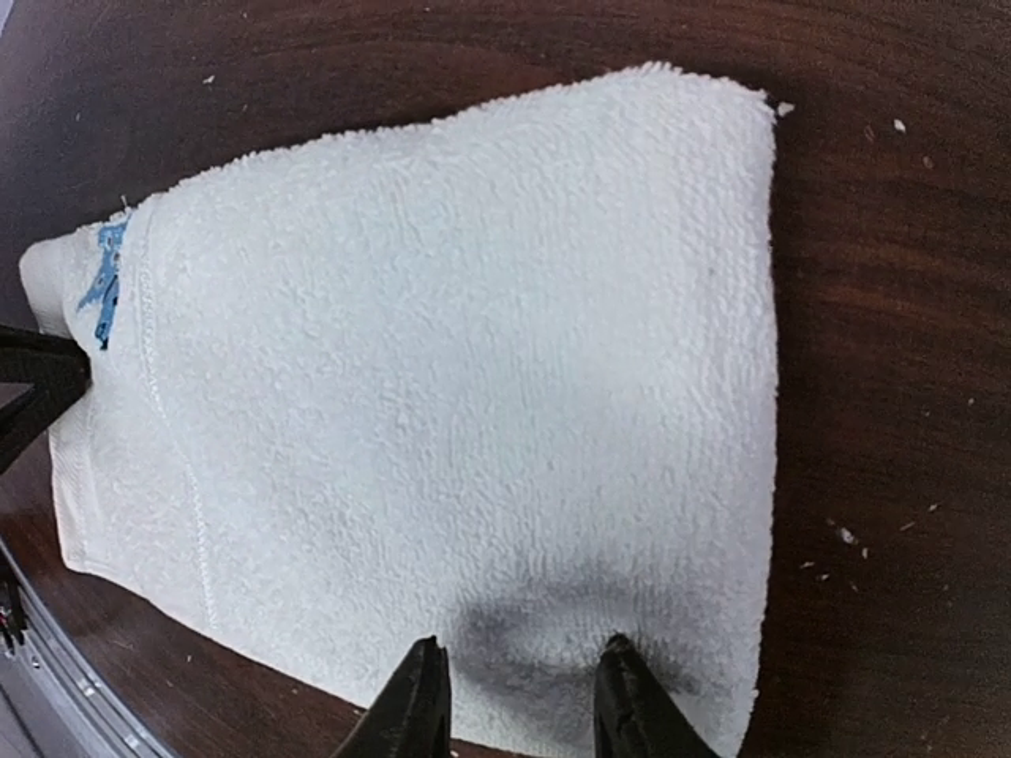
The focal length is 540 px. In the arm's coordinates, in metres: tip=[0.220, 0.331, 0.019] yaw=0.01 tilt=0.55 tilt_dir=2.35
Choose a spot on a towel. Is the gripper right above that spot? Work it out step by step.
Towel: pixel (436, 378)
Spot straight below the gripper: (522, 662)
Offset right in the image ≈ -0.011 m
Offset up in the image ≈ 0.054 m
Image right, in the arm's axes = (cos(yaw), sin(yaw)) = (cos(0.01), sin(0.01)) = (1.000, 0.010)
Image up, in the arm's axes = (-sin(yaw), cos(yaw)) = (-0.010, 1.000)
Move = offset right · image right + offset up · image up = -0.011 · (1.000, 0.010) + 0.054 · (-0.010, 1.000) = (-0.012, 0.054) m
New position = tip + move = (0.220, 0.331) + (-0.012, 0.054) = (0.208, 0.385) m
Distance to move = √((-0.012)² + 0.054²) = 0.055 m
Lined up (within 0.02 m)? 0.055 ≥ 0.02, so no
